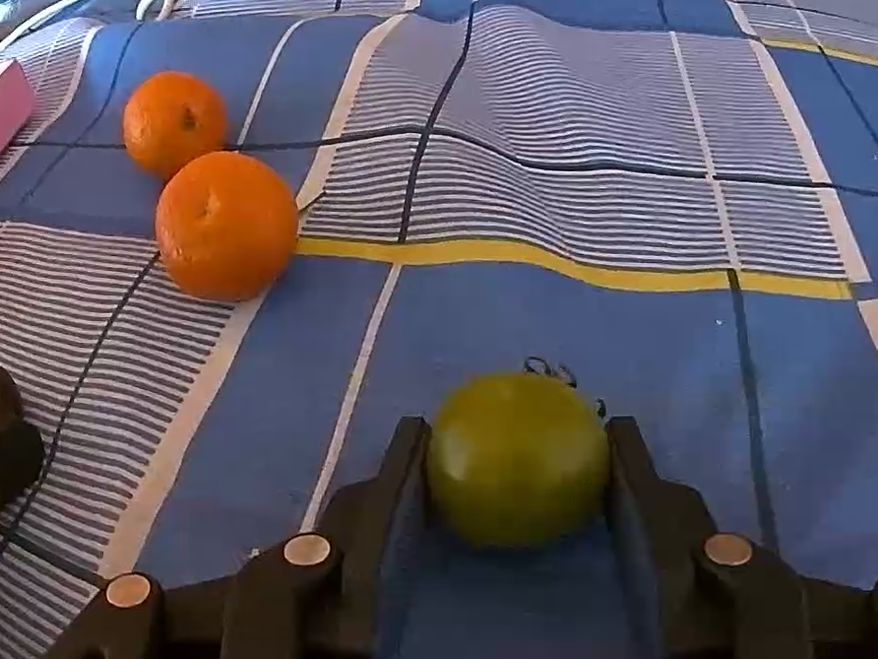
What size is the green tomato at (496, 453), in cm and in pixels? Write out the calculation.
Physical span ≈ 3.2 cm
Opposite edges: (425, 456), (608, 450)
Apparent span = √((608 − 425)² + (456 − 450)²) = 183 px
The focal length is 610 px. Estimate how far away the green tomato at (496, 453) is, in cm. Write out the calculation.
Depth = focal length × physical span ÷ apparent span = 610 × 3.2 ÷ 183 = 10.7 cm
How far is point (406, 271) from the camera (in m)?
0.160
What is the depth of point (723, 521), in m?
0.108
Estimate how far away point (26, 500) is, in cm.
10.5
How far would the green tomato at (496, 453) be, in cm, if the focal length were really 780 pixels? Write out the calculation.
Depth = focal length × physical span ÷ apparent span = 780 × 3.2 ÷ 183 = 13.6 cm
